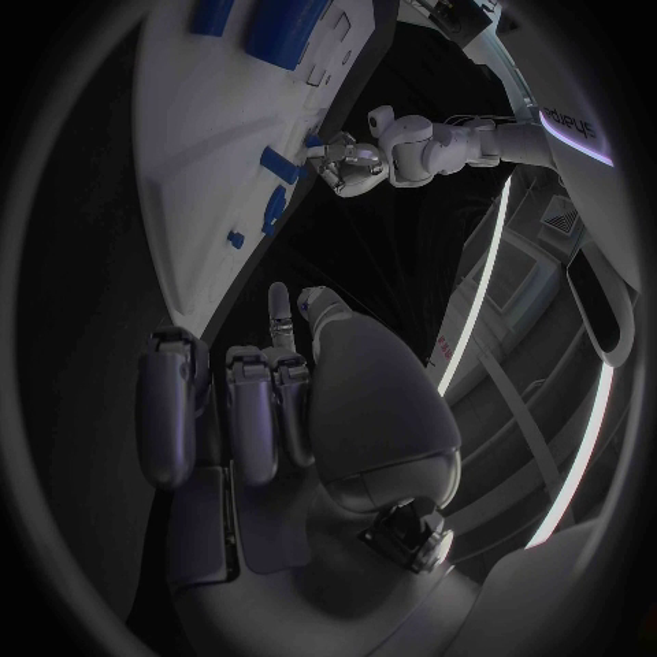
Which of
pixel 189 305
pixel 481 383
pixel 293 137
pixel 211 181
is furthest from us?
pixel 481 383

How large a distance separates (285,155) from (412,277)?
0.89 metres

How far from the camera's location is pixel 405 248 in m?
0.85

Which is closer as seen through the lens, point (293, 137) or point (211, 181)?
point (211, 181)

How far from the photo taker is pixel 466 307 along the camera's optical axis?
194.9cm

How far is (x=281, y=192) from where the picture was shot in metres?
0.29

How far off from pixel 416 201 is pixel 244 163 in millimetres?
975

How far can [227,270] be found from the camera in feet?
0.78

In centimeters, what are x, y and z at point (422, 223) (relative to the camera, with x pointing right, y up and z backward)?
(52.0, 44.4, -83.3)

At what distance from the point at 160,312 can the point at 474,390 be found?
2850mm

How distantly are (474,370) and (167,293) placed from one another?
2.71 metres

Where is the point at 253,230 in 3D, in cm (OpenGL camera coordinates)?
(-11.2, 12.7, -27.1)

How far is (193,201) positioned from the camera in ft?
0.27

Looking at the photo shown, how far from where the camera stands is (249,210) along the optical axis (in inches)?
7.68

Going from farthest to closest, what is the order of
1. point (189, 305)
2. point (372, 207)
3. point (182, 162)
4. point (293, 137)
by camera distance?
point (372, 207) > point (293, 137) > point (189, 305) > point (182, 162)

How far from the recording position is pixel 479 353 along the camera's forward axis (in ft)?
5.62

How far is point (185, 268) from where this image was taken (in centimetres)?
10.5

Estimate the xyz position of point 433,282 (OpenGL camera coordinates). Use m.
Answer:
(0.644, 0.218, -0.961)

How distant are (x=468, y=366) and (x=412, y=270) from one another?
1.73 m

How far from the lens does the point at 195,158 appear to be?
65mm

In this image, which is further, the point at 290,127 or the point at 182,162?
the point at 290,127

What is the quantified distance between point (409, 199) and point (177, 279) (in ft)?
3.31

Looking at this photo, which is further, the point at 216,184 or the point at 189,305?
the point at 189,305
